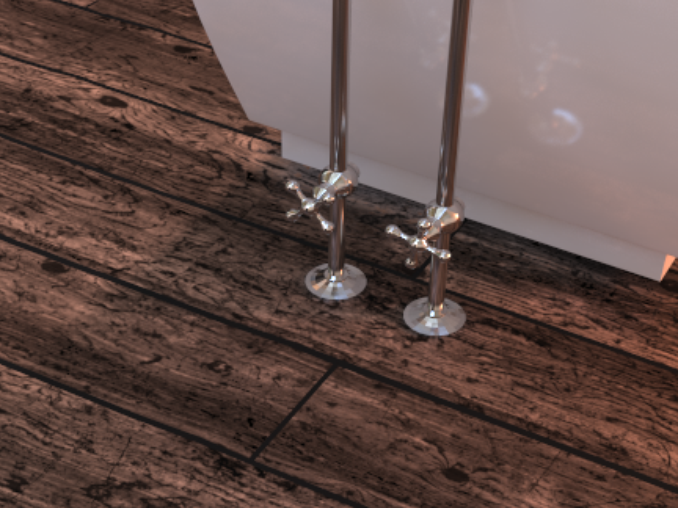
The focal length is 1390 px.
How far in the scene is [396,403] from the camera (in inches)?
70.8

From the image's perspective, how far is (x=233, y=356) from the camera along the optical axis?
186 centimetres

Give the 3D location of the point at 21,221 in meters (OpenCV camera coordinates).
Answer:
(-0.46, -0.05, 2.09)

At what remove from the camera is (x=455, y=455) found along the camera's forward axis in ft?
5.67

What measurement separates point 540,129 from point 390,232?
0.24 m

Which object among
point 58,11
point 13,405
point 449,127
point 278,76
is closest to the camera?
point 449,127

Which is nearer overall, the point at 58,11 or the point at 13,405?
the point at 13,405

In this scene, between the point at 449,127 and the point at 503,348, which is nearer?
the point at 449,127

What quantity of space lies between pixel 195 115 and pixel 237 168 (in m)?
0.17

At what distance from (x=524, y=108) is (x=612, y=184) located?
0.53 feet

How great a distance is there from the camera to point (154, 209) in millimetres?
2120

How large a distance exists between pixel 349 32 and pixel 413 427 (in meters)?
0.50

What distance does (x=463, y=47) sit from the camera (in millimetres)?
1602

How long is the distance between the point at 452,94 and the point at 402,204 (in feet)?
1.66

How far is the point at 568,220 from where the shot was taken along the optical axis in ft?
6.37

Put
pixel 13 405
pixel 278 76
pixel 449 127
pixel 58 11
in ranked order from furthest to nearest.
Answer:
pixel 58 11 > pixel 278 76 > pixel 13 405 > pixel 449 127

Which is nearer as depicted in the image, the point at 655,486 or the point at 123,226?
the point at 655,486

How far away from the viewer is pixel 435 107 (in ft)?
6.08

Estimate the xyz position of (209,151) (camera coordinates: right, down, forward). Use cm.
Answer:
(-21, -16, 225)

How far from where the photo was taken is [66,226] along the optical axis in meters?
2.08

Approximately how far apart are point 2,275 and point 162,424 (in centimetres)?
38

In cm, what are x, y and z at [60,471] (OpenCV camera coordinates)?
(-33, 26, 171)

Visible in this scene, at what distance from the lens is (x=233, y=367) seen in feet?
6.06
